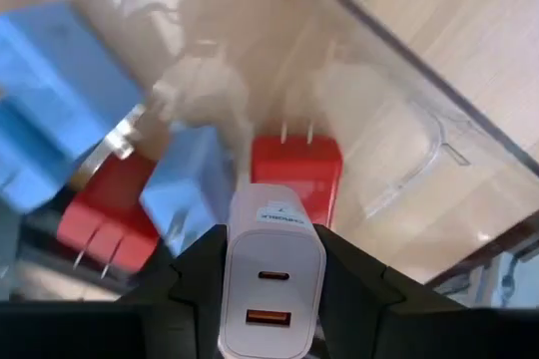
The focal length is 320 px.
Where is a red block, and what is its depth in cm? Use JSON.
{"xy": [295, 164], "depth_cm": 15.8}
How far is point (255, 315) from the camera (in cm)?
8.9
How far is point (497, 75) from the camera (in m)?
0.155
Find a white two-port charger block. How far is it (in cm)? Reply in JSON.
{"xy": [275, 255], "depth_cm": 8.5}
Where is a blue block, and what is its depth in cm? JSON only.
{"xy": [38, 53], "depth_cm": 12.3}
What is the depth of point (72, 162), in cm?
15.3
